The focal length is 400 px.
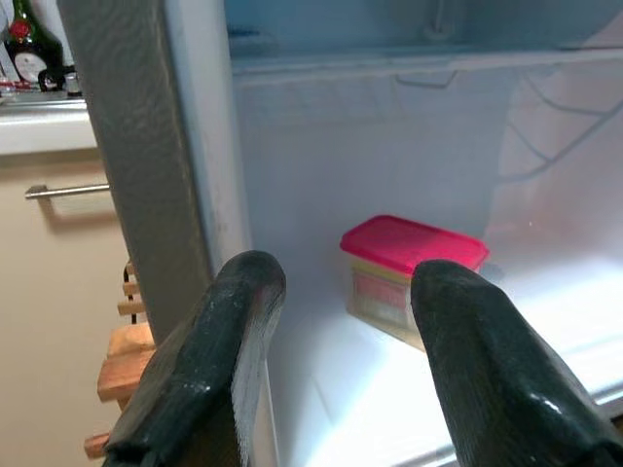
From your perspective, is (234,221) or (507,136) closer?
(234,221)

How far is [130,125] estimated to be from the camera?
4.23 inches

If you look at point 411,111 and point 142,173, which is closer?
point 142,173

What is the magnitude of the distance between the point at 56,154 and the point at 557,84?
57.7cm

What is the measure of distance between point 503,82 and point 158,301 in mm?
361

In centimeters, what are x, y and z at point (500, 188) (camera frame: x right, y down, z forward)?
(19.8, -4.8, 42.1)

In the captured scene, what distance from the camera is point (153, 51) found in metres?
0.099

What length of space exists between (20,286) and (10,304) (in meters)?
0.033

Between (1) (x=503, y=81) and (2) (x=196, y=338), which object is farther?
(1) (x=503, y=81)

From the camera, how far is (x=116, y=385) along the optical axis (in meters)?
0.293

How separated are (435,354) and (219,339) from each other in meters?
0.046

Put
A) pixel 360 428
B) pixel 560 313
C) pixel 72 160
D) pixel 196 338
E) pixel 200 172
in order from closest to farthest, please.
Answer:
pixel 196 338
pixel 200 172
pixel 360 428
pixel 560 313
pixel 72 160

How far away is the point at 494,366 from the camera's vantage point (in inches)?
2.36

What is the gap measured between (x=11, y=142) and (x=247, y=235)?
0.503 metres

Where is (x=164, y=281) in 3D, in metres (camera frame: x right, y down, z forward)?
(-0.050, 0.016, 0.129)

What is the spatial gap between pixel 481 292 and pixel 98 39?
107 millimetres

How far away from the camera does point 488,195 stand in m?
0.420

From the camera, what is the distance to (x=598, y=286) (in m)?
0.353

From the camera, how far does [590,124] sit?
366 mm

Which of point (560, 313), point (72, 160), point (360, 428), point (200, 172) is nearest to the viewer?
point (200, 172)

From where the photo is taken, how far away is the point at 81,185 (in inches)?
20.70

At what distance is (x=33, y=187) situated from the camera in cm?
51.0

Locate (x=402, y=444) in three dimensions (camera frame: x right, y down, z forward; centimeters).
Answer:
(5.0, 12.3, 22.7)
